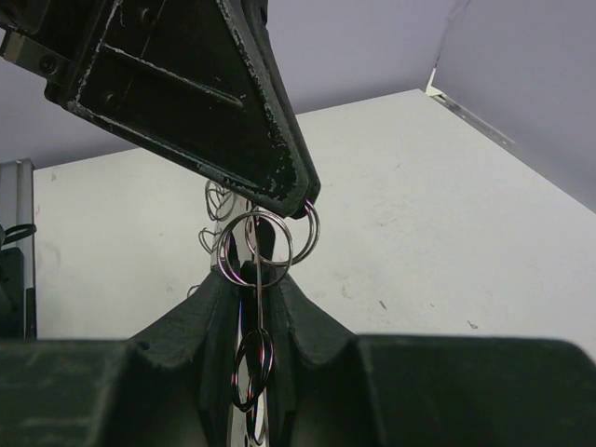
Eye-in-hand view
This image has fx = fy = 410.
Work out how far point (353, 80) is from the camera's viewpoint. 754 millimeters.
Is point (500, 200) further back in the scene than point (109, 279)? Yes.
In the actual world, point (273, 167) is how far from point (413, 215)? 464 millimeters.
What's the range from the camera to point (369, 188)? 585 millimeters.
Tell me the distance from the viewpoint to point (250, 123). 119 millimeters.
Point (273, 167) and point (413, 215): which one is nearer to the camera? Point (273, 167).
